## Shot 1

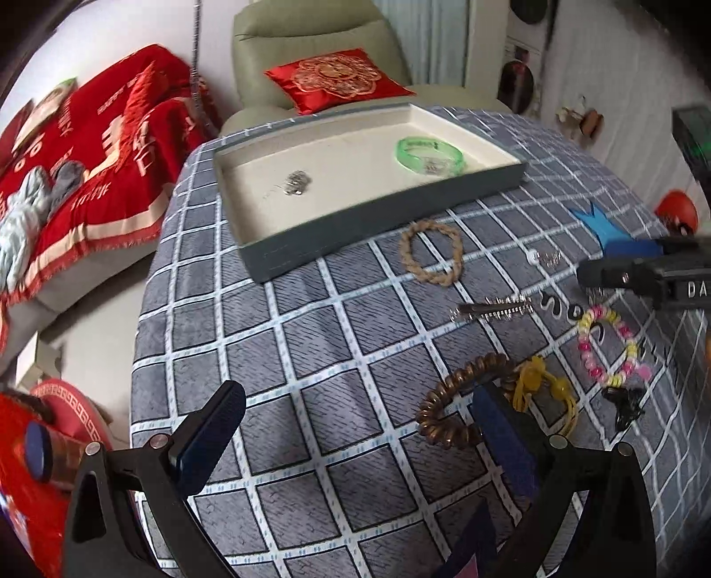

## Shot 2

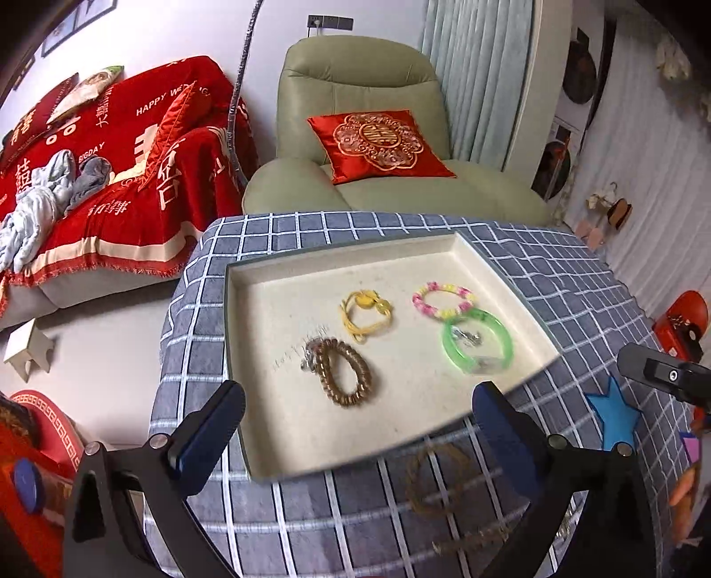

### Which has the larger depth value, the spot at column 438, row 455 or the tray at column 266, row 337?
tray at column 266, row 337

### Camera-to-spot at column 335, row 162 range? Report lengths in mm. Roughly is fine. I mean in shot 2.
786

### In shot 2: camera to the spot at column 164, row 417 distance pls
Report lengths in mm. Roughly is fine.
172

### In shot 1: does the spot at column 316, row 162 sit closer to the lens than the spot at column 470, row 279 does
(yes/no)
No.

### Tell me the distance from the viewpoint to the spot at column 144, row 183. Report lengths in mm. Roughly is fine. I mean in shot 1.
552

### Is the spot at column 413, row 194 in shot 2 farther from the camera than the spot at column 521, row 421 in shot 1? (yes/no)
Yes.

